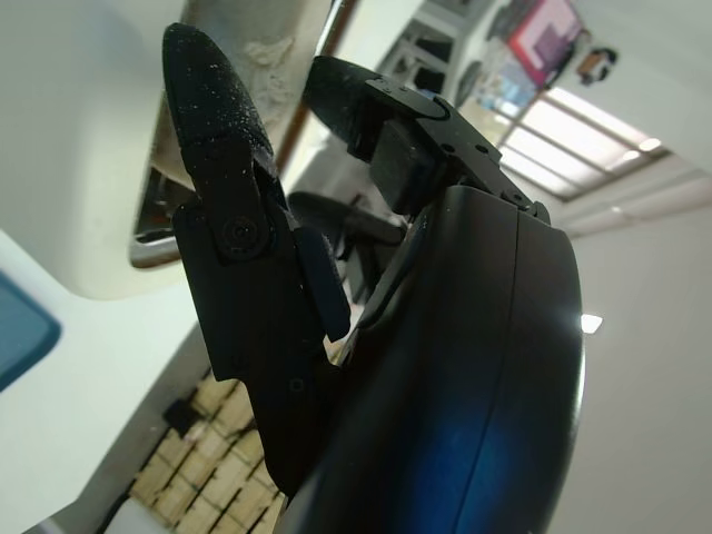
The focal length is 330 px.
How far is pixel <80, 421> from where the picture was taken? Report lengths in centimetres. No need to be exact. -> The camera sees pixel <80, 421> at a depth of 52 centimetres.
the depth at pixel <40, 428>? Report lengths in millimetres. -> The range from the camera to pixel <40, 428> is 432 millimetres.
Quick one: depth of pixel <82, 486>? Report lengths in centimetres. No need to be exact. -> The distance between the lens and pixel <82, 486> is 68 centimetres.
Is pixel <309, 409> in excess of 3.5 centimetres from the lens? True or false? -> True
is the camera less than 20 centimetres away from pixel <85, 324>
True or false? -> False
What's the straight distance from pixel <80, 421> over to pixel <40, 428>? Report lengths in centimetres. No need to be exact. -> In the real scene, pixel <80, 421> and pixel <40, 428> are separated by 9 centimetres, point to point.
